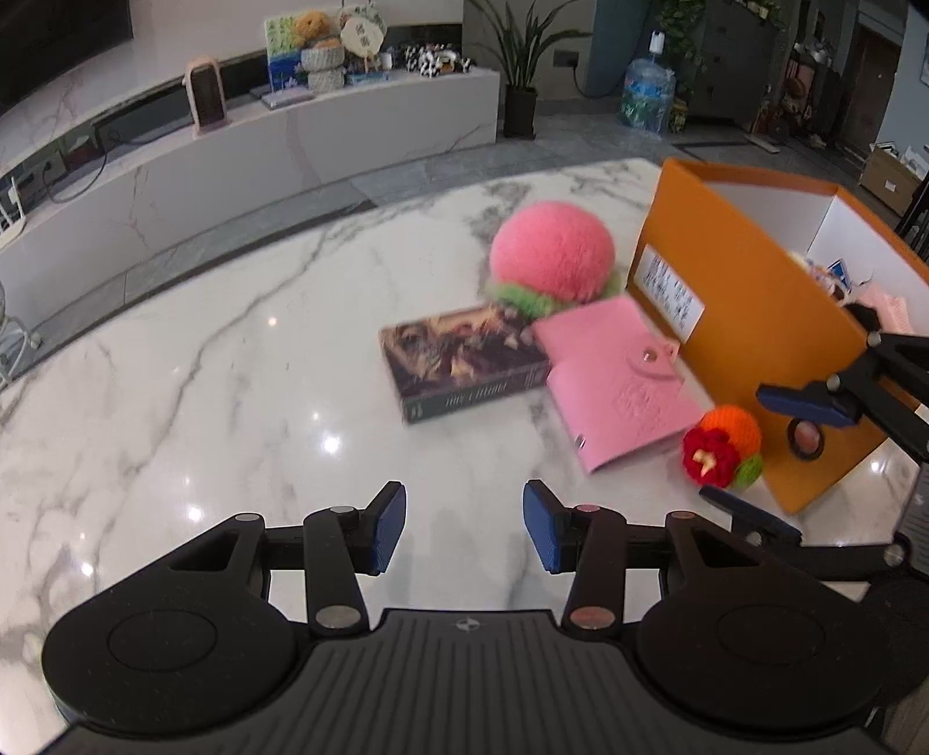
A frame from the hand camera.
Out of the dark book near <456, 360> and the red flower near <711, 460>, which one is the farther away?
The dark book.

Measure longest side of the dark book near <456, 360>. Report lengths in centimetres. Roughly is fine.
Approximately 9cm.

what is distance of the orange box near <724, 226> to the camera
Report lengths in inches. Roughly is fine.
Approximately 8in.

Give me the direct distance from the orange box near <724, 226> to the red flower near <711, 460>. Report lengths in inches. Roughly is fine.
Approximately 5in.

